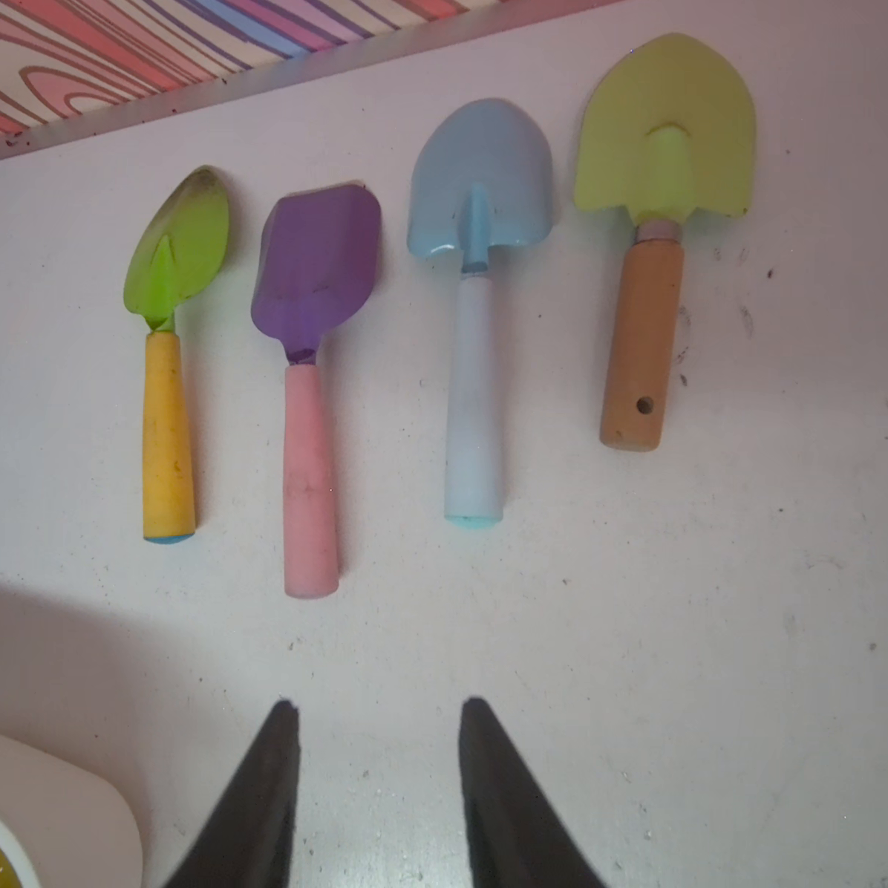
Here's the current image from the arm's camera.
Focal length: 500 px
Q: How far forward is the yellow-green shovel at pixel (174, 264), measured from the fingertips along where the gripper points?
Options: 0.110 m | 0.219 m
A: 0.219 m
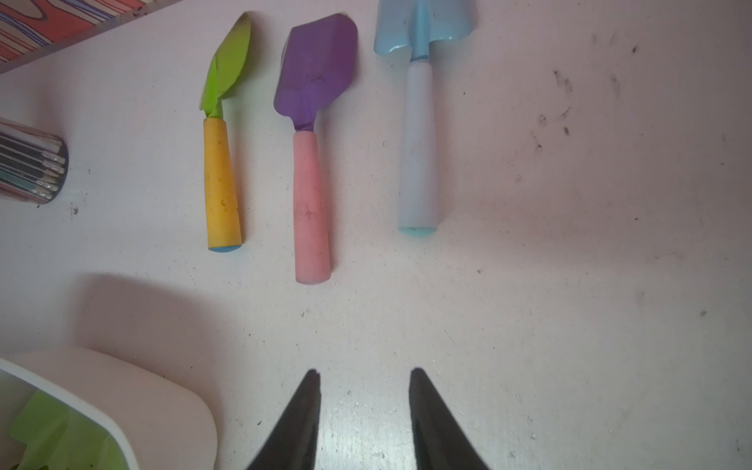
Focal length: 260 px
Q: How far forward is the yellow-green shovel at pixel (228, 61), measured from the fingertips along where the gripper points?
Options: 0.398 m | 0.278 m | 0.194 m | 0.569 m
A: 0.194 m
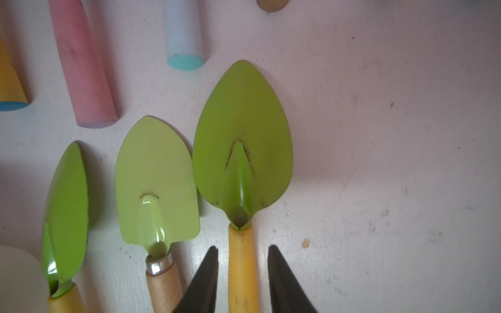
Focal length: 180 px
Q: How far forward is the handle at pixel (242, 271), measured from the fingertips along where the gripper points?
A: 0.014 m
